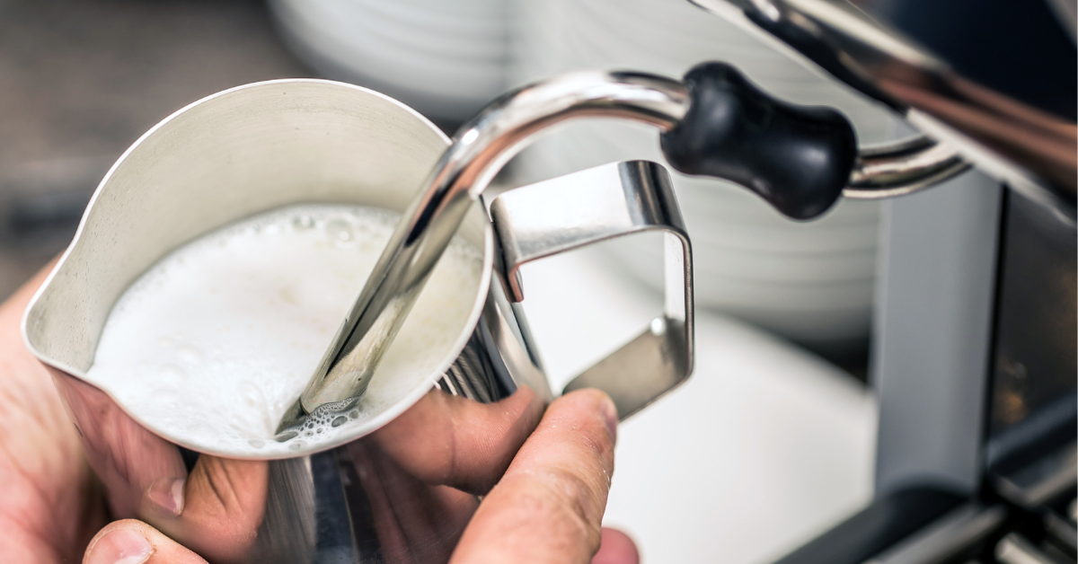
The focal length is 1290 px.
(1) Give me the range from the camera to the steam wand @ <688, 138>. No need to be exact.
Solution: About 26 cm.
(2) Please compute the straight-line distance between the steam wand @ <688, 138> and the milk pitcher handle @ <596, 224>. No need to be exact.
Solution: About 3 cm.
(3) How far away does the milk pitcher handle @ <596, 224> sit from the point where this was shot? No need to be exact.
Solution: About 28 cm.
